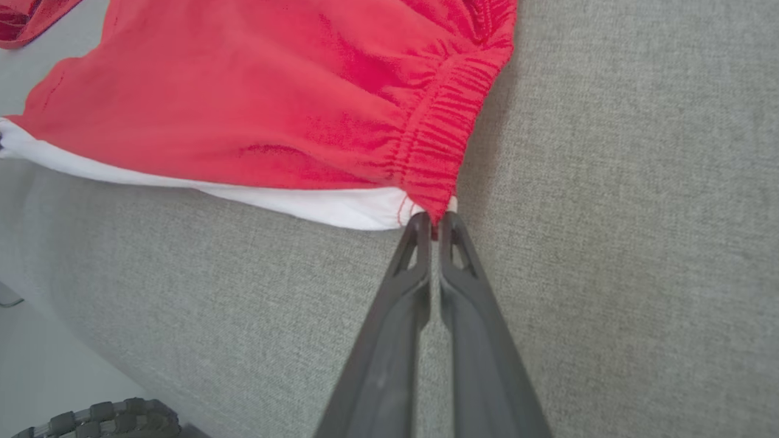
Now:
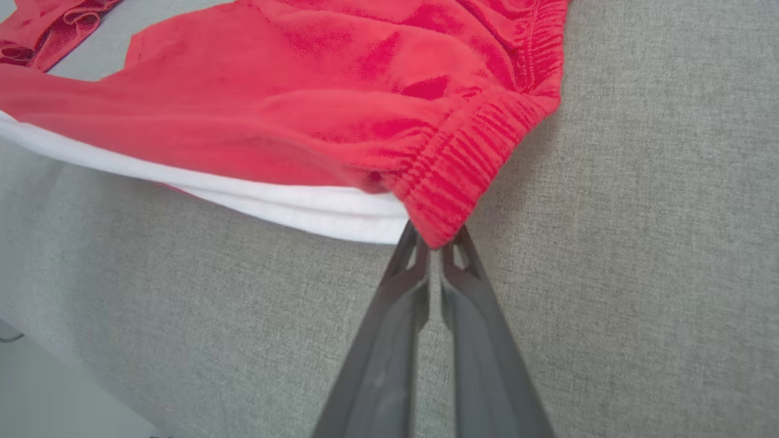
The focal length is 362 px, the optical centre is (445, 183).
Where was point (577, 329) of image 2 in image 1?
[498, 272]
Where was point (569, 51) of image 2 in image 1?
[523, 10]
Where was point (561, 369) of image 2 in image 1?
hidden
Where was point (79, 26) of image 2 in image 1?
out of view
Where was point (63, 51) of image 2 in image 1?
[54, 16]
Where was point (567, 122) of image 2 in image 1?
[512, 77]
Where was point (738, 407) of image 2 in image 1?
[648, 352]
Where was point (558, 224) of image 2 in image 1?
[492, 174]
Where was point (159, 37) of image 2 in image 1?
out of view
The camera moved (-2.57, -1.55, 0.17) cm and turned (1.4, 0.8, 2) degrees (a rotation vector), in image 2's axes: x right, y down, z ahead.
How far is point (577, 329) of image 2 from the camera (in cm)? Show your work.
Match in image 1: (498, 272)
Lens distortion: small
With the camera's turn undone = (498, 272) rotated by (-1.4, -0.8, -2) degrees = (496, 279)
Parallax in x = 496 - 577 = -81 px
Pixels from centre = 496 - 445 = 51 px
Depth = (focal length * move right - pixels from centre * move ahead) / parallax = (362 * (-2.57) - 51 * 0.17) / (-81) = (-930.34 - 8.67) / (-81) = -939.01 / (-81) = 11.6 cm
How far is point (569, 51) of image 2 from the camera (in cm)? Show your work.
Match in image 1: (523, 10)
Lens distortion: small
With the camera's turn undone = (523, 10) rotated by (-1.4, -0.8, -2) degrees = (511, 19)
Parallax in x = 511 - 569 = -58 px
Pixels from centre = 511 - 445 = 66 px
Depth = (focal length * move right - pixels from centre * move ahead) / parallax = (362 * (-2.57) - 66 * 0.17) / (-58) = (-930.34 - 11.22) / (-58) = -941.56 / (-58) = 16.2 cm
